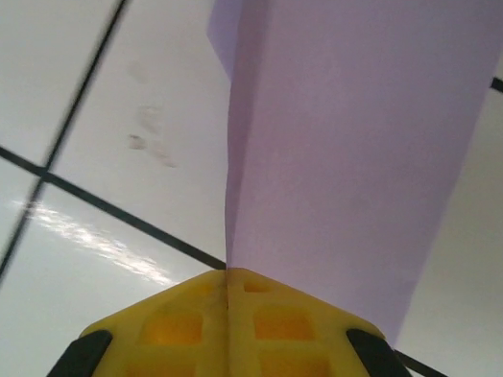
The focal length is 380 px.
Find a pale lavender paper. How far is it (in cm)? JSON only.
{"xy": [374, 24], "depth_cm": 13.0}
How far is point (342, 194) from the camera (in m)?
0.133
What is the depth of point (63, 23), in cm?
13.9
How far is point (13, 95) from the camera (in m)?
0.142
